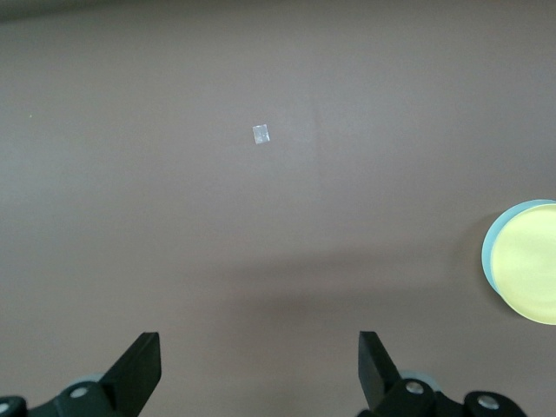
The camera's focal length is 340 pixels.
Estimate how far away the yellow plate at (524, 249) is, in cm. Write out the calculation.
Physical size ≈ 17.0 cm
Edge pixels: (523, 211), (523, 315)
Size in pixels = 315 - 211 = 104 px
Depth = focal length × physical size / size in pixels = 340 × 17.0 / 104 = 55.6 cm
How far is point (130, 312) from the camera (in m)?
0.611
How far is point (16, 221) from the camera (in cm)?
61.3
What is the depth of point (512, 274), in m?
0.541
